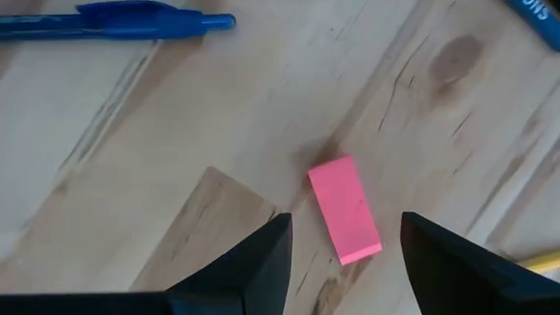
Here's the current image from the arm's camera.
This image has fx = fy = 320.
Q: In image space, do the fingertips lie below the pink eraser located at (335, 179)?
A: Yes.
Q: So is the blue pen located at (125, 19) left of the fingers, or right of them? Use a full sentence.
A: The blue pen located at (125, 19) lies to the gripper's left.
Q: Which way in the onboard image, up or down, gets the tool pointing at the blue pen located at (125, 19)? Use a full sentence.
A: To aim directly at the blue pen located at (125, 19), the end effector must shift, in its own camera frame, up.
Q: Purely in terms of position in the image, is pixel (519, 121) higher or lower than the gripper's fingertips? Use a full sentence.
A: In the image, pixel (519, 121) appears higher than the gripper's fingertips.
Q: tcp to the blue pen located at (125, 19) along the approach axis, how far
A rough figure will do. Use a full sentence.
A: Ignoring sideways offset, the blue pen located at (125, 19) is ahead of the fingertips along the approach axis by 0.04 m.
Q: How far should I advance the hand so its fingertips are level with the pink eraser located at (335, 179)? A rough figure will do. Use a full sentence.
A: Projected onto the approach axis, the distance from the fingertips to the pink eraser located at (335, 179) comes to 0.04 m.
